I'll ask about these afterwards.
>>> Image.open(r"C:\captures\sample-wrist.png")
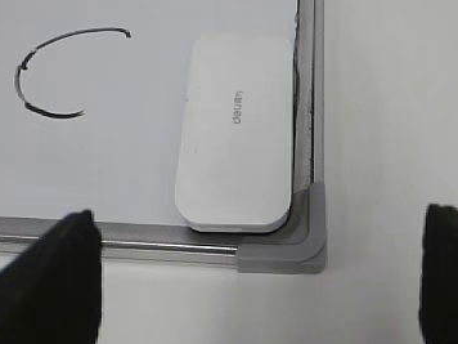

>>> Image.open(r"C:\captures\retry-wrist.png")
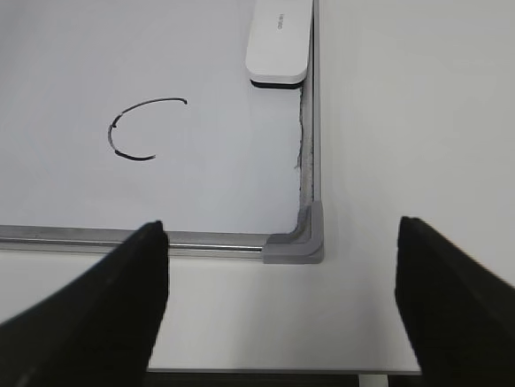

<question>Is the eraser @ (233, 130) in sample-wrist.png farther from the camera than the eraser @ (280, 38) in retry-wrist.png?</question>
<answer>no</answer>
